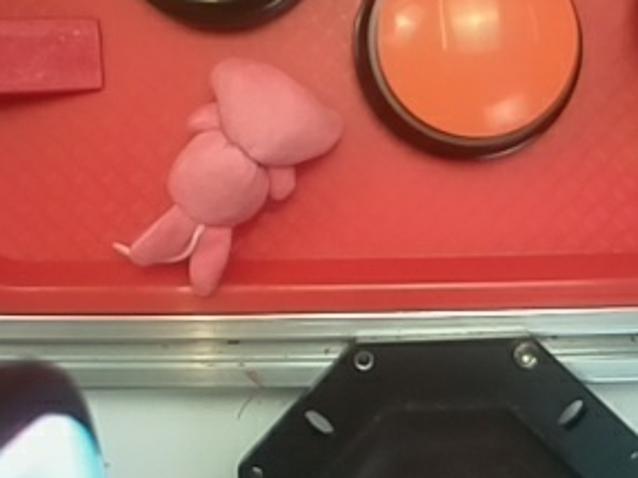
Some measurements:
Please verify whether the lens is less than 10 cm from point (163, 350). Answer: No
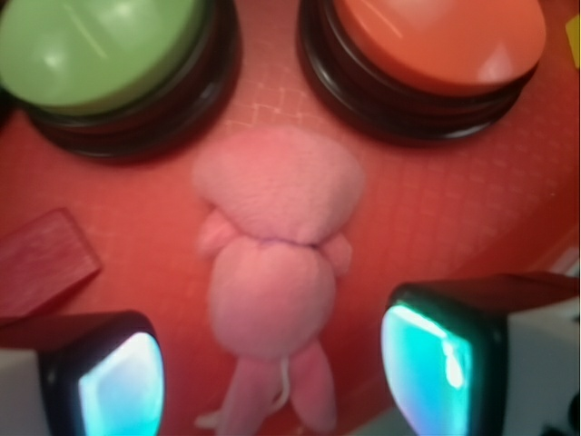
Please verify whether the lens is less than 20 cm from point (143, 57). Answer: Yes
